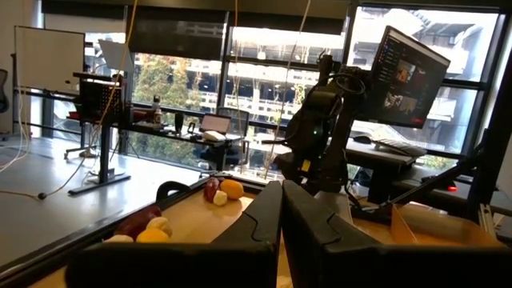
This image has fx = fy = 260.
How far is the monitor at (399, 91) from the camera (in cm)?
101.9
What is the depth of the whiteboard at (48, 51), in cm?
337.6
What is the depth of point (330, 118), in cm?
55.3
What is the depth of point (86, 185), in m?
2.776
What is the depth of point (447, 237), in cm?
65.3
